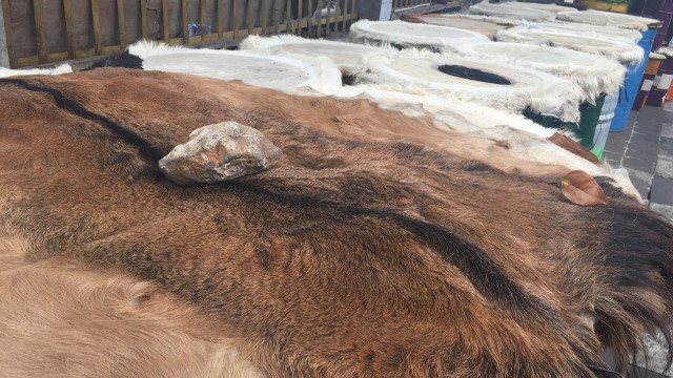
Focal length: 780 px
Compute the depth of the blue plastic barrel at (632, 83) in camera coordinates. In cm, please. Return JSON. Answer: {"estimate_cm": 400.0}
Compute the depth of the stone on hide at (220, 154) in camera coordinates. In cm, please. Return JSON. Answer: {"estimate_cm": 134.1}
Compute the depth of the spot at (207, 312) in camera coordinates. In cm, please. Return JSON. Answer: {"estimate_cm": 115.5}
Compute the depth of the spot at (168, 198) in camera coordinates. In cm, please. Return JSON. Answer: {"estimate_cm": 132.6}
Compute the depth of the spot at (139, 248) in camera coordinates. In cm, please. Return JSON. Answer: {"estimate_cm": 123.0}
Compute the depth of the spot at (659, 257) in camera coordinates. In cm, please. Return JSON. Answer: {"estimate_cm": 127.5}
